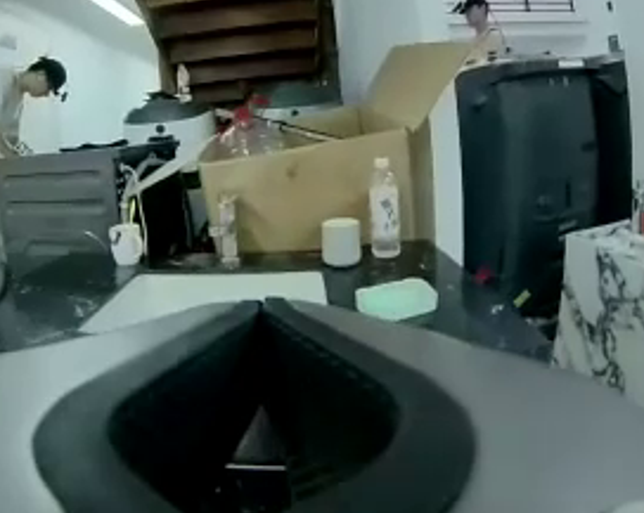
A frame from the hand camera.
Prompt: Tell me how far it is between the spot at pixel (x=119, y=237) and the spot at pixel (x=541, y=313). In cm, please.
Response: 142.1 cm

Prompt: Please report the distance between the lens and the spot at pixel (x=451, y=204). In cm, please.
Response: 114.0 cm

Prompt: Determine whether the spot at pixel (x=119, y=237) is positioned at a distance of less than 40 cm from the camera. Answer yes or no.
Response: no

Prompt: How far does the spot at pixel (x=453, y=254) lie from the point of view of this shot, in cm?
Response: 120.1 cm

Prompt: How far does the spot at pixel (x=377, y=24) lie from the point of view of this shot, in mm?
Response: 1366 mm

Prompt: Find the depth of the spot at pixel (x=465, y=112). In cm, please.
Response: 120.3 cm

